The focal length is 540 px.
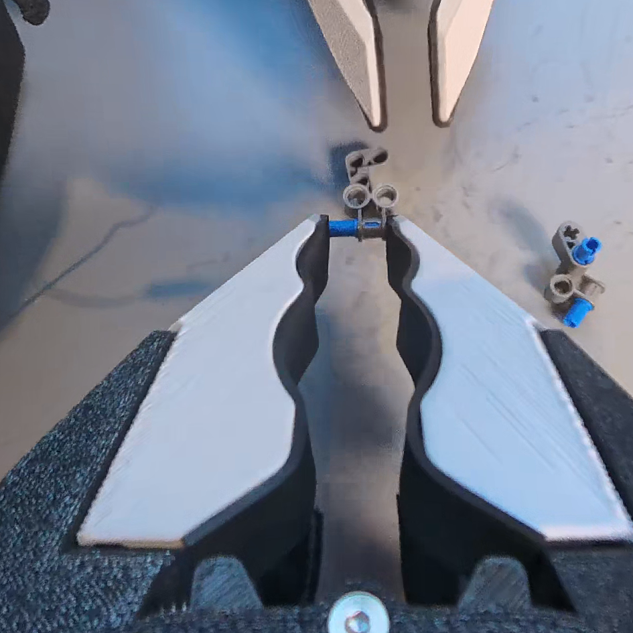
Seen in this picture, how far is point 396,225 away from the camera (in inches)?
5.09

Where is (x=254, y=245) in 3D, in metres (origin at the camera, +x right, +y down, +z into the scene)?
(-0.020, -0.026, 0.187)

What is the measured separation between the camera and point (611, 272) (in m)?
0.165

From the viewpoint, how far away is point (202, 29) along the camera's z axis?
0.220 metres

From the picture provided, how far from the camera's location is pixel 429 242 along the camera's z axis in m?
0.119

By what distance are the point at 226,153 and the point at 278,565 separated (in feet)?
0.453

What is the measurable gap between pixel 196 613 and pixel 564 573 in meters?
0.039

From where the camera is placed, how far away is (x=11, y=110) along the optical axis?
0.218 meters

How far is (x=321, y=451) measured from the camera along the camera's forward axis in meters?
0.164

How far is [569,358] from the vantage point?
0.282 ft

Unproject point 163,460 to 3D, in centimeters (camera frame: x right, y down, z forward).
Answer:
(-2.0, 1.8, 7.6)

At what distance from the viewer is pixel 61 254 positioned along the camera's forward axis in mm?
197

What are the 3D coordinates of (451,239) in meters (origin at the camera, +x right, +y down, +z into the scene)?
(0.047, -0.027, 0.177)

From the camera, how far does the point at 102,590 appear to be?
63 millimetres
